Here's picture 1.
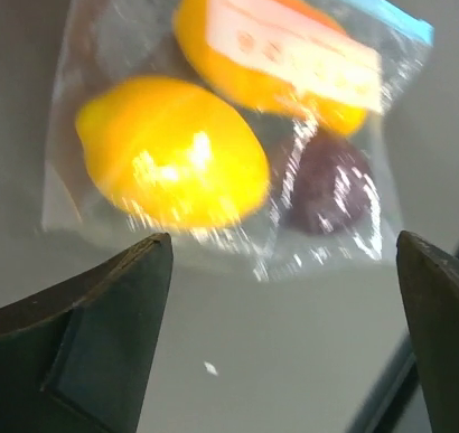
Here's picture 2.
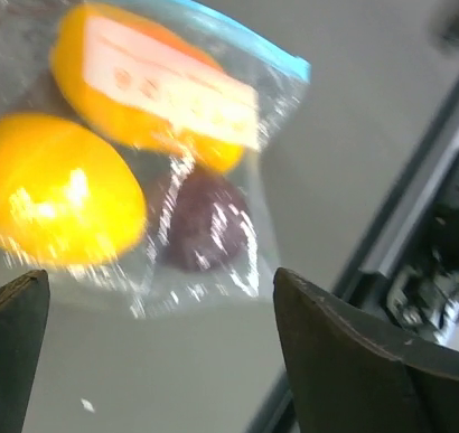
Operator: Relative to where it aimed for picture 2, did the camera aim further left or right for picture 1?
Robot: left
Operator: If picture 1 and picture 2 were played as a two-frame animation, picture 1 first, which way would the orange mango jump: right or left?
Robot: left
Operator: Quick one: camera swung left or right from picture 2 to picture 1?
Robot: left
